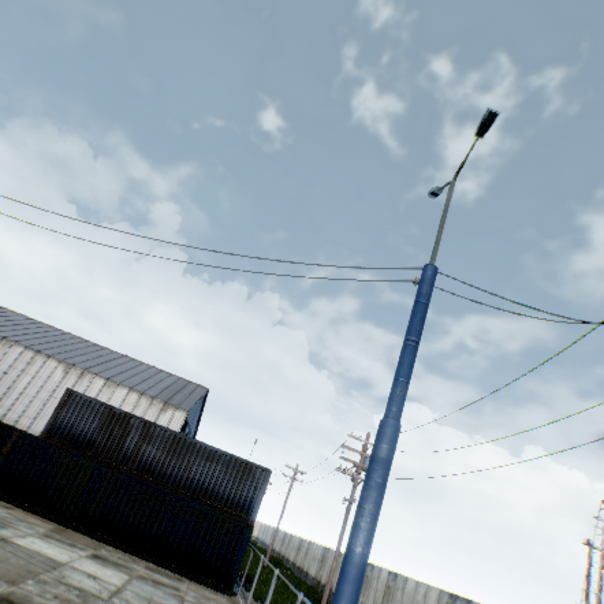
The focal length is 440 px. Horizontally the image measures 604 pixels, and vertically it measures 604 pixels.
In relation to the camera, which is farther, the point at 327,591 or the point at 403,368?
the point at 327,591

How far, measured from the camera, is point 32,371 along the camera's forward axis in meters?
45.3

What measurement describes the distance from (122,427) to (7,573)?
13.2 m

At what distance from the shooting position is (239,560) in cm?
1857

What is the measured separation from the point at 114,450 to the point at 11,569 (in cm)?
1233

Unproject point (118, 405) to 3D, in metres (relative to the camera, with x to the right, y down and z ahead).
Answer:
(-20.50, 11.72, 45.68)

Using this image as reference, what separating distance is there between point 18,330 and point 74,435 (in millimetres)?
38288

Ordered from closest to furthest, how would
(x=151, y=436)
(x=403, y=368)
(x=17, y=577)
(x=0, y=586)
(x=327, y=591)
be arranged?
(x=403, y=368) < (x=0, y=586) < (x=17, y=577) < (x=327, y=591) < (x=151, y=436)

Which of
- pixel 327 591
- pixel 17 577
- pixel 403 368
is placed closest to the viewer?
pixel 403 368

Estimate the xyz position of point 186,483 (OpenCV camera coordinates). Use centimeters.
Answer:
(-616, 972, 2181)

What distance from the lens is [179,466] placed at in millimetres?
22102

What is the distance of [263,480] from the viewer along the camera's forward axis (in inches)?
893

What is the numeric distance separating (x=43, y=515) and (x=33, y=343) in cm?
3746

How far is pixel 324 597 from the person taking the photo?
20.3 meters

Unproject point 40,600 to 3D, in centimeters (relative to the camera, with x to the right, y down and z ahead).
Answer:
(-586, 673, 864)

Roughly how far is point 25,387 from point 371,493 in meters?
49.8

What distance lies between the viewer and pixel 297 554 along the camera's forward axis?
46.6m

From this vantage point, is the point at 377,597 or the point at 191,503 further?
the point at 377,597

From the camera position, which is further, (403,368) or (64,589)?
(64,589)

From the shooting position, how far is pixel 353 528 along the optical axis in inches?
213

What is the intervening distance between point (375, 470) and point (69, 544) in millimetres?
15110

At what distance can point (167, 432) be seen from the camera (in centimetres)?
2270

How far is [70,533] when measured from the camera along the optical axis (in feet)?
55.4
